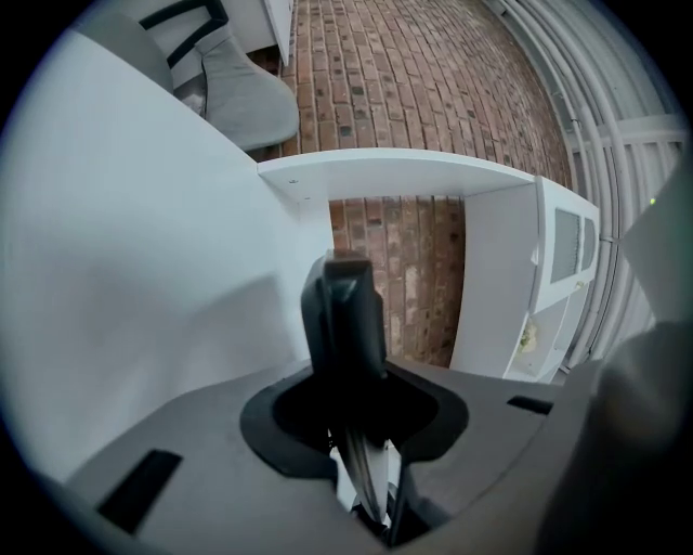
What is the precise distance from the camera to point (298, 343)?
0.30m

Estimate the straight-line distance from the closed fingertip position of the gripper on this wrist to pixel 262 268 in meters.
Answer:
0.15

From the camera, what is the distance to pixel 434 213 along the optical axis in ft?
1.61

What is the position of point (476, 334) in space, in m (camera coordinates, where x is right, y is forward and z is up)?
(0.413, 0.433, -0.190)

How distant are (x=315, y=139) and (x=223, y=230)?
0.48 meters

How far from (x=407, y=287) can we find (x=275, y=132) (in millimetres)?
600

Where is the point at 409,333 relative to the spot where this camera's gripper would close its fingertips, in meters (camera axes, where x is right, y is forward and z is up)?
(0.230, 0.486, -0.171)

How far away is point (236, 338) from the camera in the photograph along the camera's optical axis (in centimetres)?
12.7

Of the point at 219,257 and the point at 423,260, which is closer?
the point at 219,257

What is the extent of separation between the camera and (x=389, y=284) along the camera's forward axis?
54.1 cm

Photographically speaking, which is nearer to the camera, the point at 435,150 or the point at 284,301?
the point at 284,301

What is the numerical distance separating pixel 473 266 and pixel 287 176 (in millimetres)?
538

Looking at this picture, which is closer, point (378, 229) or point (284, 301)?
point (284, 301)

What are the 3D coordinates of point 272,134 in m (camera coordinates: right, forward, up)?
(-0.184, 0.302, 0.340)

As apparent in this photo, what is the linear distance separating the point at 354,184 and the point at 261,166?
0.17m

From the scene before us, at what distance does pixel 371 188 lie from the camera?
1.054 feet

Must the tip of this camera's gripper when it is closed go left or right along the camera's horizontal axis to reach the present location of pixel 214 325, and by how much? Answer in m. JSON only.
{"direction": "left", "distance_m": 0.111}

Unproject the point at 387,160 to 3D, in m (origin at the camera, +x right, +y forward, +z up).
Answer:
(0.050, 0.186, 0.150)

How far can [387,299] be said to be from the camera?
555mm

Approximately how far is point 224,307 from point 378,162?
0.24 metres

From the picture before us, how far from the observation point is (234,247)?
136mm

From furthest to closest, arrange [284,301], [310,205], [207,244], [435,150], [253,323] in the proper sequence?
[435,150]
[310,205]
[284,301]
[253,323]
[207,244]

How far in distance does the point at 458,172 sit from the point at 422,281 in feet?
1.27

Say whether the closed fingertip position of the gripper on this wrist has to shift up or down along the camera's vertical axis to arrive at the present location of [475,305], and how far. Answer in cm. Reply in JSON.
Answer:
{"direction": "down", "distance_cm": 4.0}

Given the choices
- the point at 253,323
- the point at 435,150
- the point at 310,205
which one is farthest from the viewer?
the point at 435,150

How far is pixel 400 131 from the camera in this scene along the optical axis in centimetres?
41.9

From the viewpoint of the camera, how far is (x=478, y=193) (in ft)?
1.16
